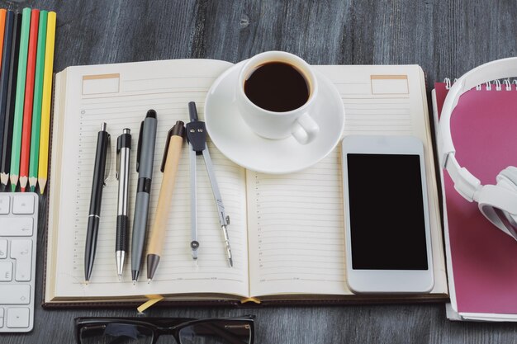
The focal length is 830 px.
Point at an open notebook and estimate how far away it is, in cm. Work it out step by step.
Pixel: (253, 201)
Edges: (51, 195), (434, 185)
Span in pixels = √((434 − 51)² + (195 − 185)²) = 383 px
Actual span ≈ 28.8 cm
Depth = focal length × actual span ÷ span in pixels = 830 × 28.8 ÷ 383 = 62.4 cm
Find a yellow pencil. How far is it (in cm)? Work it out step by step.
Pixel: (46, 102)
Edges: (41, 191), (51, 11)
Span in pixels = √((51 − 41)² + (191 − 11)²) = 180 px
Actual span ≈ 14.1 cm
Depth = focal length × actual span ÷ span in pixels = 830 × 14.1 ÷ 180 = 65.0 cm
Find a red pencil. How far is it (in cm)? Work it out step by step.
Pixel: (28, 103)
Edges: (21, 190), (35, 9)
Span in pixels = √((35 − 21)² + (190 − 9)²) = 182 px
Actual span ≈ 14.2 cm
Depth = focal length × actual span ÷ span in pixels = 830 × 14.2 ÷ 182 = 64.8 cm
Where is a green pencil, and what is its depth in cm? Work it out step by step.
Pixel: (19, 102)
Edges: (12, 191), (27, 8)
Span in pixels = √((27 − 12)² + (191 − 8)²) = 184 px
Actual span ≈ 14.3 cm
Depth = focal length × actual span ÷ span in pixels = 830 × 14.3 ÷ 184 = 64.5 cm
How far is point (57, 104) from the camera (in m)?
0.651
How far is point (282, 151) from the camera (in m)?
0.623
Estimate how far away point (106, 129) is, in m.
0.642
